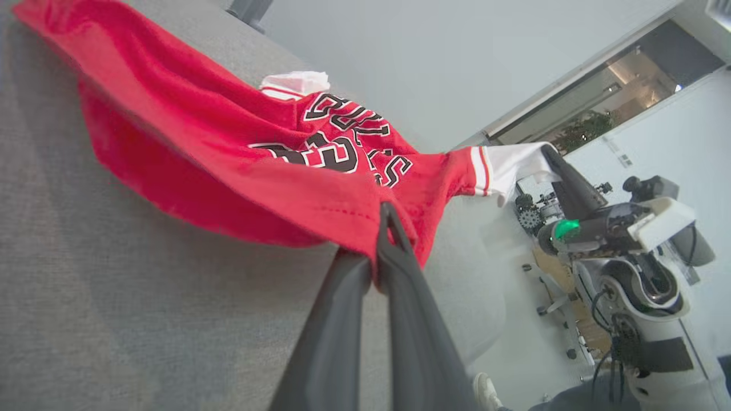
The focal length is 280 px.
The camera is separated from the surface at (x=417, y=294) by 7.0 cm.
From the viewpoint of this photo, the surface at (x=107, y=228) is 15.9 cm away.
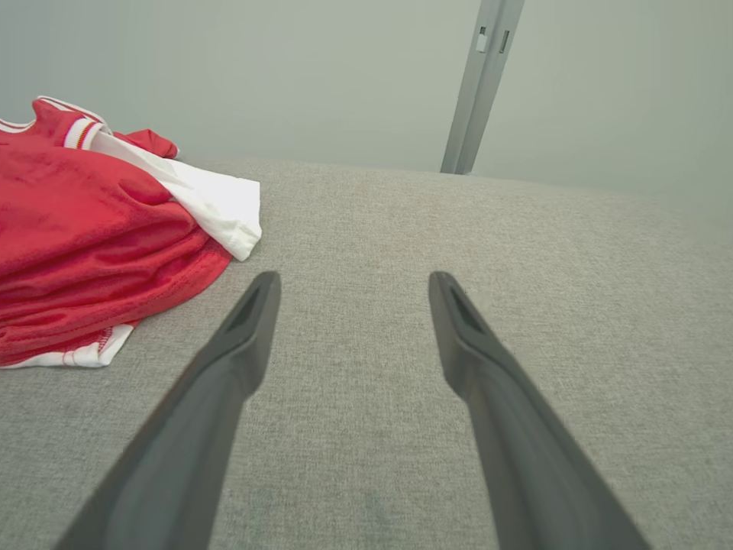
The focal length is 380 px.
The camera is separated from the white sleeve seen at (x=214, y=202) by 24.9 cm.
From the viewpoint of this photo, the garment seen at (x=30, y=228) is 17.3 cm away.
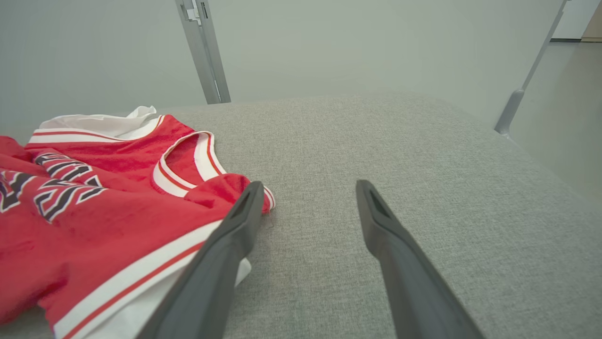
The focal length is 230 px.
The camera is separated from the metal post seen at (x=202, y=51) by 62.5 cm.
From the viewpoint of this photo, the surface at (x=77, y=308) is 11.4 cm away.
